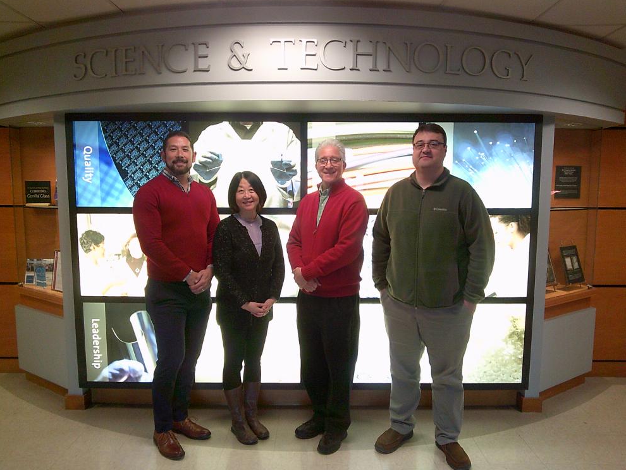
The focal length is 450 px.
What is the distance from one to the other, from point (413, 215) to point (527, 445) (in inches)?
64.0

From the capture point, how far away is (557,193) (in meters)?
3.72

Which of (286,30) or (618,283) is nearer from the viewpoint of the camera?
(286,30)

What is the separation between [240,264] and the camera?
102 inches

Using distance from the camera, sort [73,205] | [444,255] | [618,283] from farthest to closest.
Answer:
[618,283] → [73,205] → [444,255]

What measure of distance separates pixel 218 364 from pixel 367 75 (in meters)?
2.13

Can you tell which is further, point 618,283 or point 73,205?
point 618,283

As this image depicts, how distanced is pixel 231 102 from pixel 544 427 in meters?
2.91

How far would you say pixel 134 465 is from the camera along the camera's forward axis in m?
2.52

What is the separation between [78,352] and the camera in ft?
10.2

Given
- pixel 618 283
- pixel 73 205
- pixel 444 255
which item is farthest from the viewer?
pixel 618 283

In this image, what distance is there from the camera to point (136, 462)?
2.54 m

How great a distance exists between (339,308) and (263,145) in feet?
3.93

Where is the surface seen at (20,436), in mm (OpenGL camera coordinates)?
(-1869, -1286, -2837)

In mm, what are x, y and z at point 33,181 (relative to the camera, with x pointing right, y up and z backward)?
(-2333, 448, -3714)

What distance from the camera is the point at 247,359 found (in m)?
2.70

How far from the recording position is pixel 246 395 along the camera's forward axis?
2.75 m

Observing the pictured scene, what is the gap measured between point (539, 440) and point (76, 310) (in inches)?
125

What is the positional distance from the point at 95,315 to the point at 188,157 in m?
1.39

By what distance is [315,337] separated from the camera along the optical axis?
8.64ft

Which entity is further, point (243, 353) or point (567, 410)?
point (567, 410)

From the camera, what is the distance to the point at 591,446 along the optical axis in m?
2.76

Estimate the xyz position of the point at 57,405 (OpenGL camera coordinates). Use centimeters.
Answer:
(-186, -124, -324)
